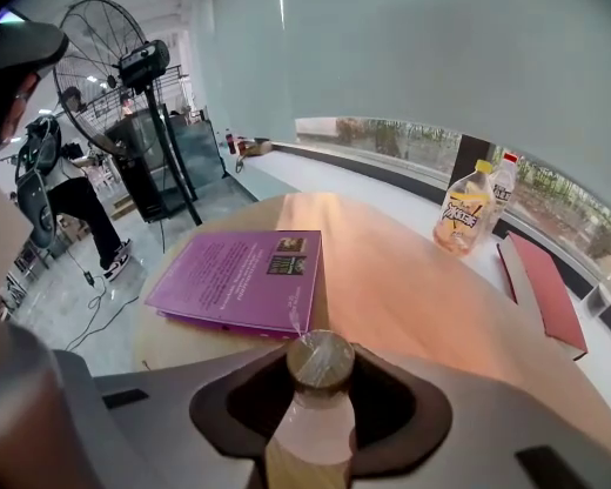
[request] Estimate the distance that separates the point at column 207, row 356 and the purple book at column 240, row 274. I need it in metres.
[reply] 0.106 metres
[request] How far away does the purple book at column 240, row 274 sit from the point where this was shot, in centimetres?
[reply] 22.1 centimetres
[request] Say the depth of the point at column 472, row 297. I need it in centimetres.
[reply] 17.3 centimetres
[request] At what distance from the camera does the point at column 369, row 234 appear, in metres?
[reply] 0.305 metres
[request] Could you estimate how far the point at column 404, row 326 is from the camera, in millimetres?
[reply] 168 millimetres
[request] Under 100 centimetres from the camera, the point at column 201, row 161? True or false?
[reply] false
